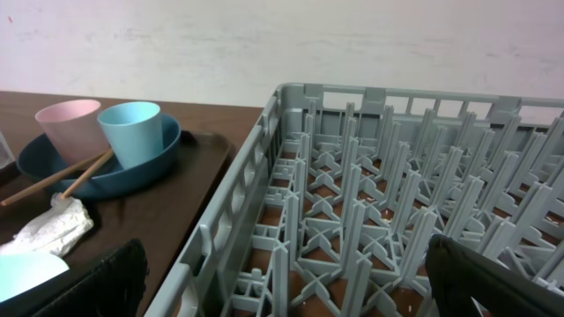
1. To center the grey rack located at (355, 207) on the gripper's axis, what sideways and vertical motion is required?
Right: 5.9 cm and down: 5.8 cm.
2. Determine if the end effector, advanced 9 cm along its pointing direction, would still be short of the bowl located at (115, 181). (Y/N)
Y.
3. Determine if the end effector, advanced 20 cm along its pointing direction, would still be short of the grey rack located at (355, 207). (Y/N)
N.
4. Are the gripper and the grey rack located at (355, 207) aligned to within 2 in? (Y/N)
N.
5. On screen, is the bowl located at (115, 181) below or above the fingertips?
Above.
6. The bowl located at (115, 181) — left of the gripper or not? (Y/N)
Y.
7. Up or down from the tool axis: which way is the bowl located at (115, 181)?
Down.
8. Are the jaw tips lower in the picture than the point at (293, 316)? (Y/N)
N.
